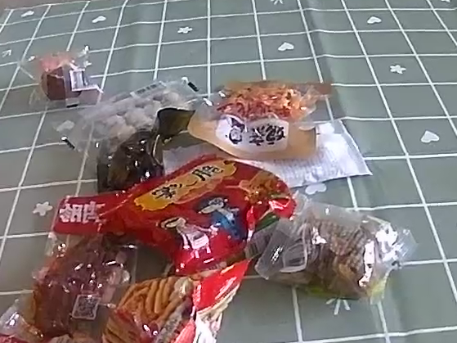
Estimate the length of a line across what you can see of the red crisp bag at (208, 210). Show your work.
Actual size ~ 8.6 cm
Edge pixels: (139, 241), (280, 180)
Size in the image = sqrt((280 - 139)**2 + (241 - 180)**2) = 154 px
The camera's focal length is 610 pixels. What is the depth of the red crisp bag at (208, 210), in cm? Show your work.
Depth = focal length * actual size / size in the image = 610 * 8.6 / 154 = 34.1 cm
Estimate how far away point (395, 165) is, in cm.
42.2
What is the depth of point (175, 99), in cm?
47.2
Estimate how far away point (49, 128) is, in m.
0.478
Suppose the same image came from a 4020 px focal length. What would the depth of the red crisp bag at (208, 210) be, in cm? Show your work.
Depth = focal length * actual size / size in the image = 4020 * 8.6 / 154 = 224.5 cm
